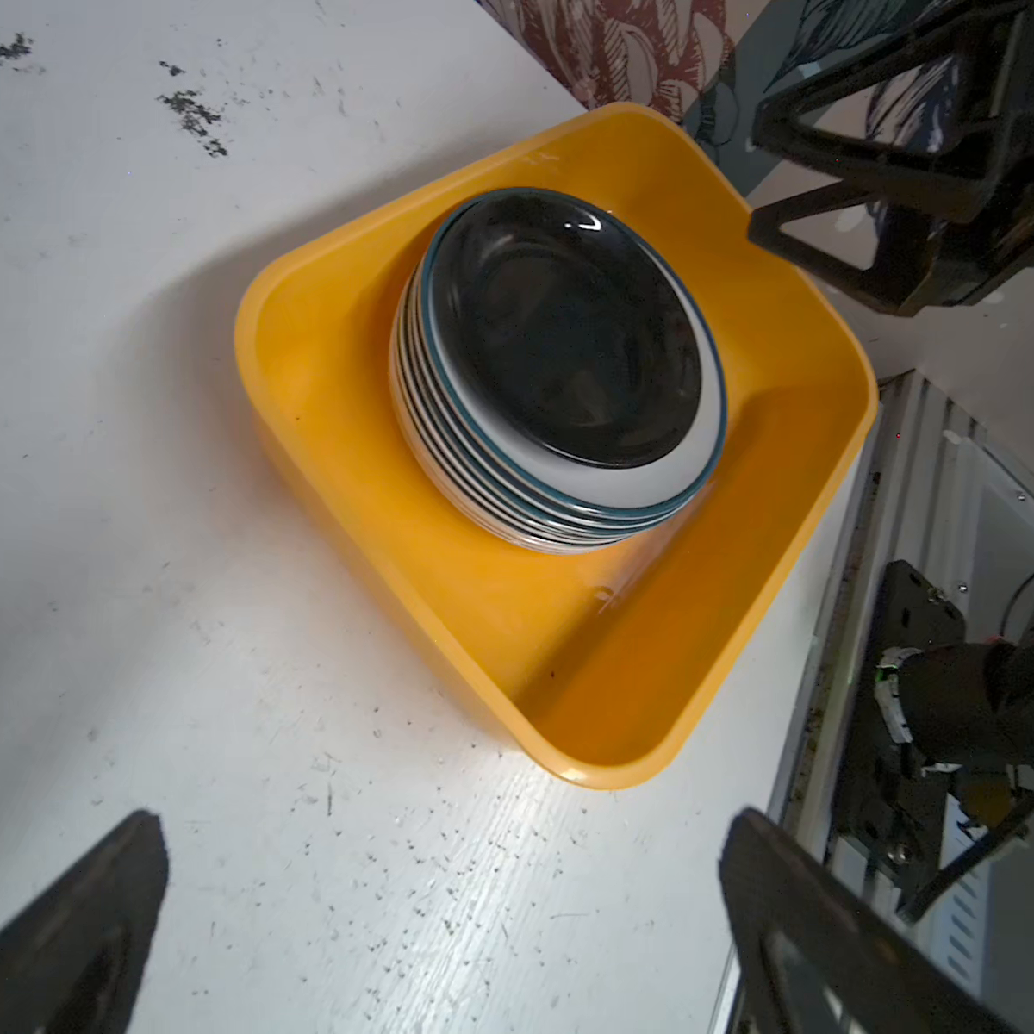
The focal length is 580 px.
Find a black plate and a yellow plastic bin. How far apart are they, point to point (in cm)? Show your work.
Black plate: at (569, 339), depth ~ 31.2 cm
Yellow plastic bin: at (586, 651), depth ~ 31.1 cm
Difference across the image ~ 15.7 cm
Depth difference = 31.2 - 31.1 = 0.1 cm
Total distance = sqrt(difference across the image**2 + depth difference**2) = sqrt(15.7**2 + 0.1**2) = 15.7 cm
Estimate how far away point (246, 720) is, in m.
0.244
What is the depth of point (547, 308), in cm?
31.3
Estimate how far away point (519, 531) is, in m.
0.277
